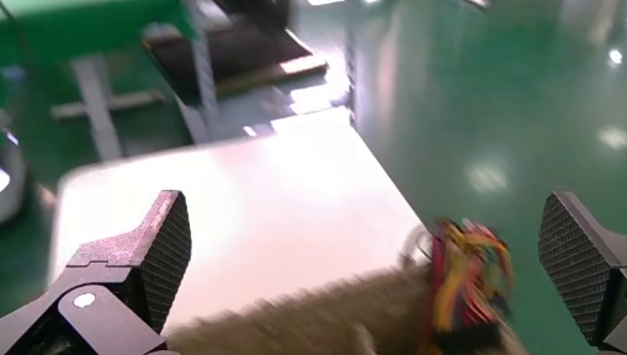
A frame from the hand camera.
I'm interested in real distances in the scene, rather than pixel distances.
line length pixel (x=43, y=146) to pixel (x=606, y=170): 2.40 m
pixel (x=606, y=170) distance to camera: 2.14 m
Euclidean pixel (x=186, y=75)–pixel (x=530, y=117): 1.59 m
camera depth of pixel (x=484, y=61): 3.03 m
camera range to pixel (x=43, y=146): 2.40 m
